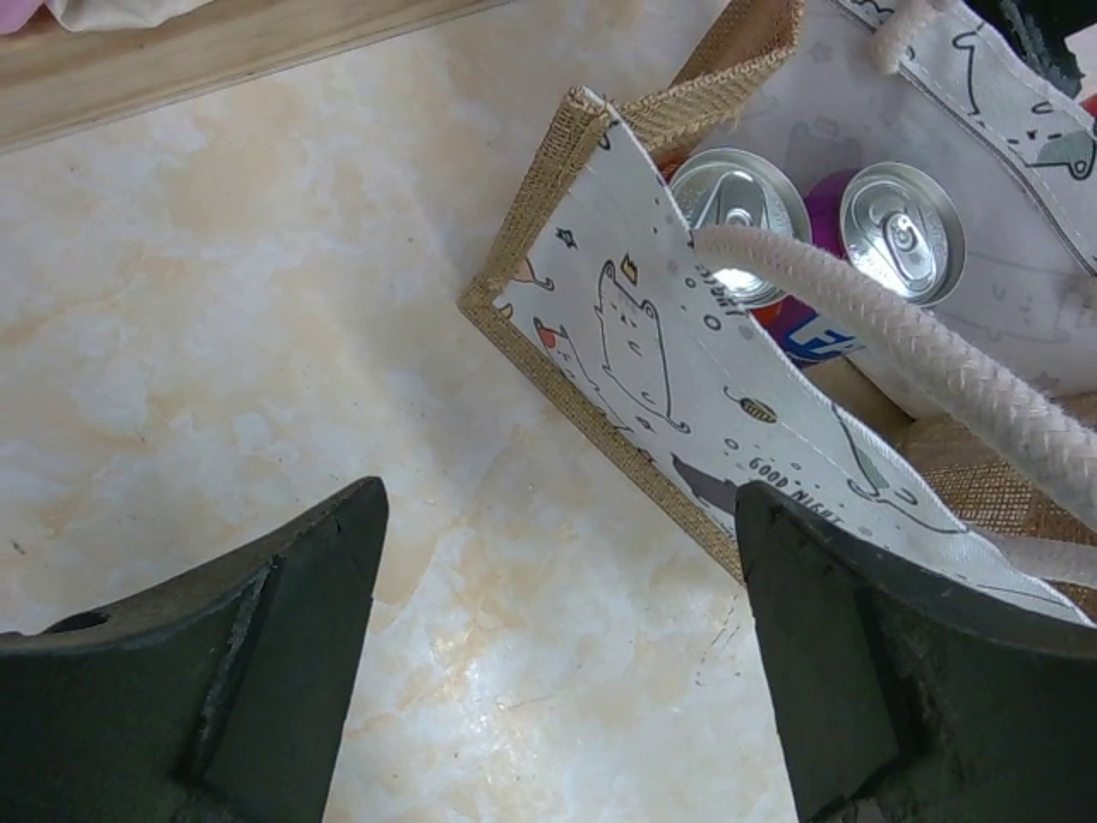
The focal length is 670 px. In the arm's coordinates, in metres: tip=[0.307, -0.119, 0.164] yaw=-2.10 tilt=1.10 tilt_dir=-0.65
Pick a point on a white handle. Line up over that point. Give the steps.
White handle: at (1049, 446)
Going straight down, the gripper lands at: (482, 526)
Gap right in the picture: about 0.050 m
Gap up in the picture: about 0.002 m
Picture right, in the arm's axes = (cos(yaw), sin(yaw)) = (cos(-2.10), sin(-2.10)) = (-0.505, -0.863)
Picture up, in the arm's axes = (-sin(yaw), cos(yaw)) = (0.863, -0.505)
Move = gap right * picture right + gap up * picture up = 0.050 * (-0.505, -0.863) + 0.002 * (0.863, -0.505) = (-0.024, -0.044) m
Goal = tip + move = (0.307, -0.119) + (-0.024, -0.044) = (0.283, -0.163) m
Distance to move = sqrt((-0.024)^2 + (-0.044)^2) = 0.050 m
Lined up before the move (within 0.02 m)? 0.050 >= 0.02, so no
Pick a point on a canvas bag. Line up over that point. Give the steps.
Canvas bag: at (722, 415)
Going straight down, the gripper lands at: (482, 526)
Gap right in the picture: about 0.058 m
Gap up in the picture: about 0.029 m
Picture right, in the arm's axes = (cos(yaw), sin(yaw)) = (cos(-2.10), sin(-2.10)) = (-0.505, -0.863)
Picture up, in the arm's axes = (-sin(yaw), cos(yaw)) = (0.863, -0.505)
Move = gap right * picture right + gap up * picture up = 0.058 * (-0.505, -0.863) + 0.029 * (0.863, -0.505) = (-0.004, -0.065) m
Goal = tip + move = (0.307, -0.119) + (-0.004, -0.065) = (0.303, -0.184) m
Distance to move = sqrt((-0.004)^2 + (-0.065)^2) = 0.065 m
Lined up before the move (within 0.02 m)? 0.065 >= 0.02, so no
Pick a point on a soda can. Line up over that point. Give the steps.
Soda can: at (725, 187)
Going straight down, the gripper lands at: (482, 526)
Gap right in the picture: about 0.062 m
Gap up in the picture: about 0.104 m
Picture right, in the arm's axes = (cos(yaw), sin(yaw)) = (cos(-2.10), sin(-2.10)) = (-0.505, -0.863)
Picture up, in the arm's axes = (-sin(yaw), cos(yaw)) = (0.863, -0.505)
Move = gap right * picture right + gap up * picture up = 0.062 * (-0.505, -0.863) + 0.104 * (0.863, -0.505) = (0.058, -0.106) m
Goal = tip + move = (0.307, -0.119) + (0.058, -0.106) = (0.365, -0.225) m
Distance to move = sqrt(0.058^2 + (-0.106)^2) = 0.121 m
Lined up before the move (within 0.02 m)? 0.121 >= 0.02, so no
